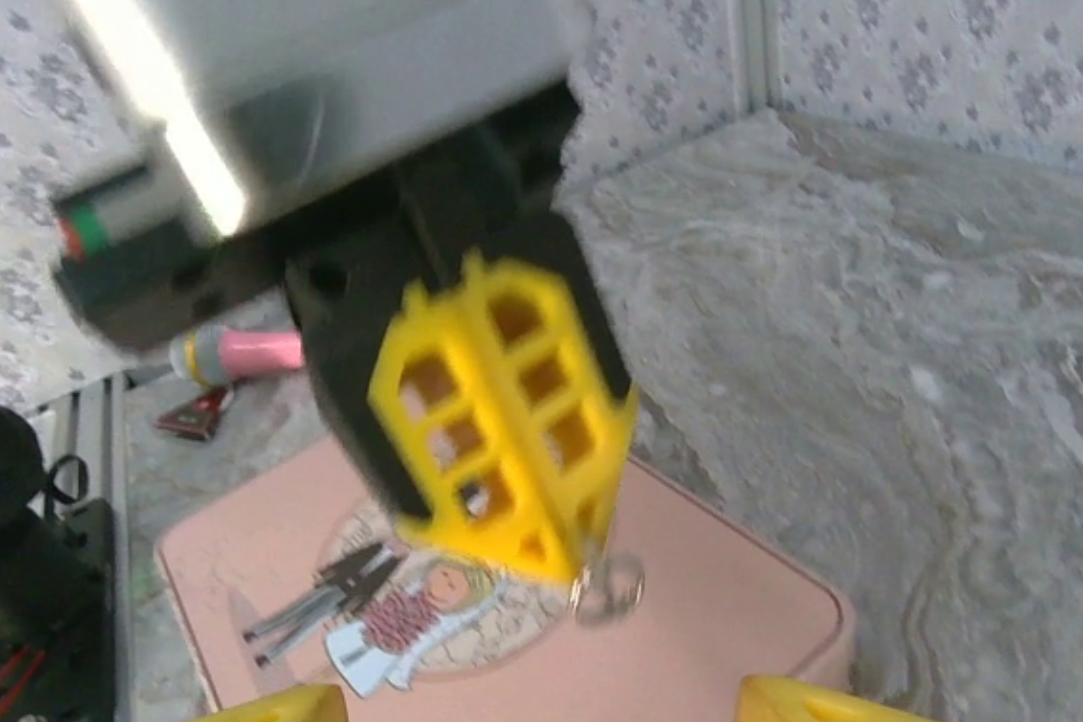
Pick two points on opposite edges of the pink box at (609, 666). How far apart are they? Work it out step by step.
True size ≈ 22.0 cm
Edge pixels: (199, 666), (846, 666)
Size in the image = 846 − 199 = 647 px
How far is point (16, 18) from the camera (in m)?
0.54
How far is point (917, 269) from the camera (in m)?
0.50
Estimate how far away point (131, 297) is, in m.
0.11
